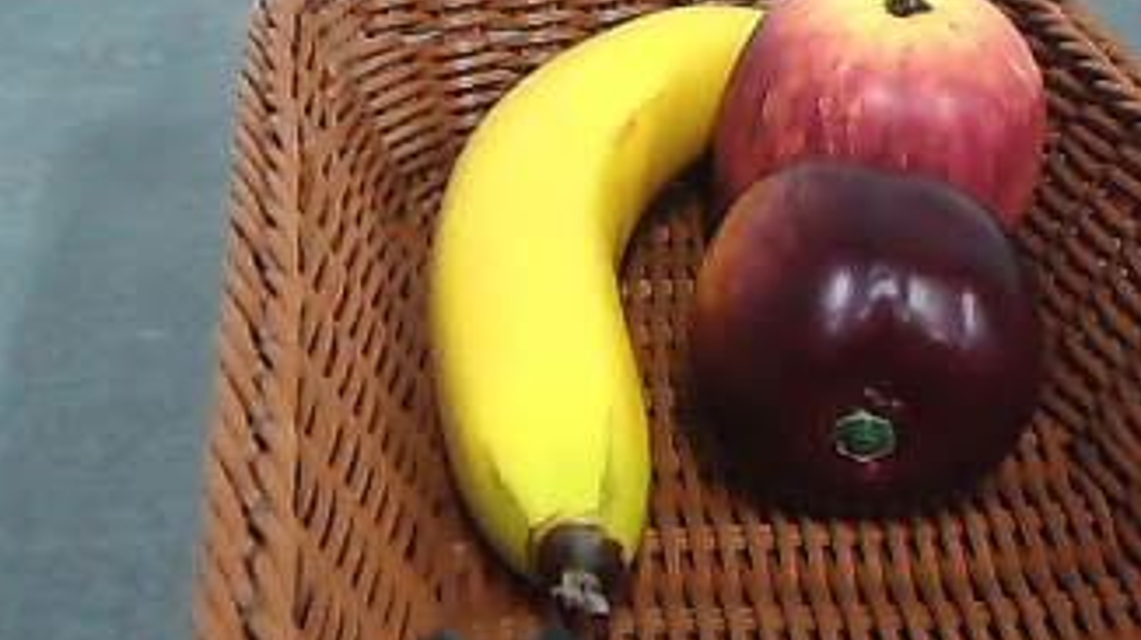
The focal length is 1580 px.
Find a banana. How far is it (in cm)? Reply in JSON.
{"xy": [544, 299], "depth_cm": 29.4}
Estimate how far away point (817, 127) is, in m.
0.325
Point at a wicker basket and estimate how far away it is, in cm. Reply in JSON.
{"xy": [337, 508], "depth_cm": 24.9}
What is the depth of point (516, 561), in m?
0.260
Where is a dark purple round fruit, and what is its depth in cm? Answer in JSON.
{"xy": [866, 333], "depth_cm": 27.6}
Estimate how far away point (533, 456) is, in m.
0.262
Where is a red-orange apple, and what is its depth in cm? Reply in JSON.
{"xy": [883, 85], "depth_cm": 32.1}
